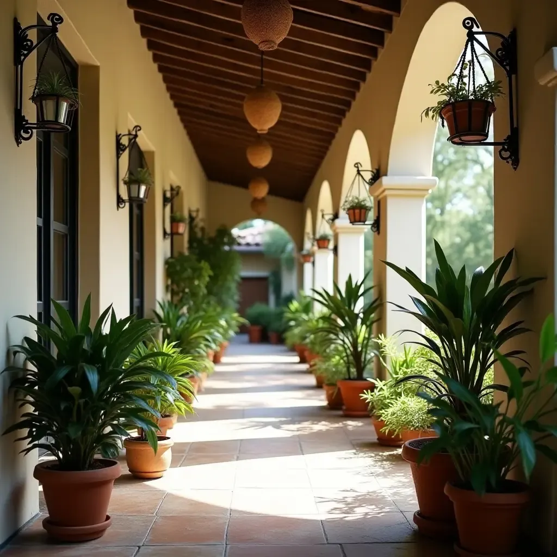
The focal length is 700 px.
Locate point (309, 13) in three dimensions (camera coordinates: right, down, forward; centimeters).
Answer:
(26, -222, 589)

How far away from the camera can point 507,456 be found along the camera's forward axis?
9.52 ft

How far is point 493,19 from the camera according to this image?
3.45 m

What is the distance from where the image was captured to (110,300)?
5.38 meters

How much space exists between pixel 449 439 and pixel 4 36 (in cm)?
254

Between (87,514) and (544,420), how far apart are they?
6.67ft

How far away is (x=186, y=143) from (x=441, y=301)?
8.58 meters

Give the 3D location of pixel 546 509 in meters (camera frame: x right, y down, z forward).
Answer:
(1.09, 0.94, 2.87)

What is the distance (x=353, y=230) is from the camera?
9.39m

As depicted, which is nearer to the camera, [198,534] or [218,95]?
[198,534]

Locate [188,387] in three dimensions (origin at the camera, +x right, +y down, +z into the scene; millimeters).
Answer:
(-575, 696, 4492)

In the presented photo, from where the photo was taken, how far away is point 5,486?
3.08 meters

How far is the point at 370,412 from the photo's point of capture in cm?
583

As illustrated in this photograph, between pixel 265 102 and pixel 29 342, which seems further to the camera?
pixel 265 102

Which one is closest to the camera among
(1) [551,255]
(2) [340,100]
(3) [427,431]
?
(1) [551,255]

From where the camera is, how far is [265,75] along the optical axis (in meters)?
7.62

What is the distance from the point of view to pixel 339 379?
6750 millimetres

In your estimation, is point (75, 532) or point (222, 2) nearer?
point (75, 532)

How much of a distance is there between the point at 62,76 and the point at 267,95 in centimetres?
137

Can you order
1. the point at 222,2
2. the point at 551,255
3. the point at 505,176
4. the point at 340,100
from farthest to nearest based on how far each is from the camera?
the point at 340,100
the point at 222,2
the point at 505,176
the point at 551,255

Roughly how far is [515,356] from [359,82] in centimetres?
465

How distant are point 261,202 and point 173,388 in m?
6.81

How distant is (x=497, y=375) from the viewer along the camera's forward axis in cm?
353
